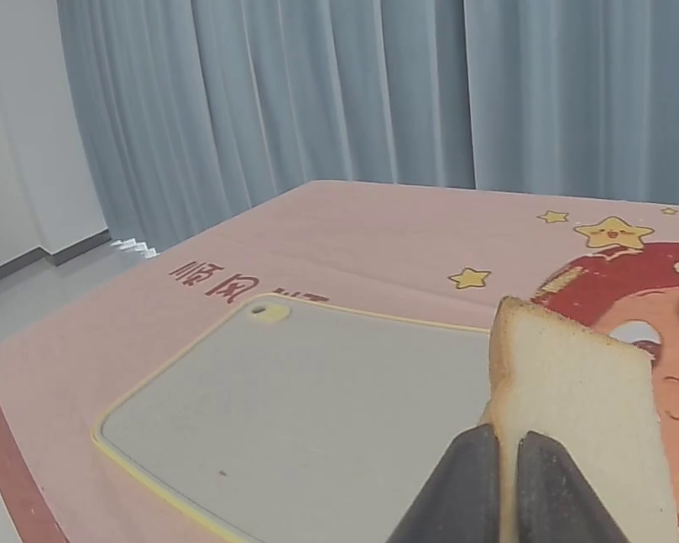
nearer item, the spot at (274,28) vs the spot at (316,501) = spot at (316,501)
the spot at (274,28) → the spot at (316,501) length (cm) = 152.5
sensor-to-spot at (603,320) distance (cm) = 27.8
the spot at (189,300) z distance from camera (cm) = 46.9
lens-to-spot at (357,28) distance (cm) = 117.6
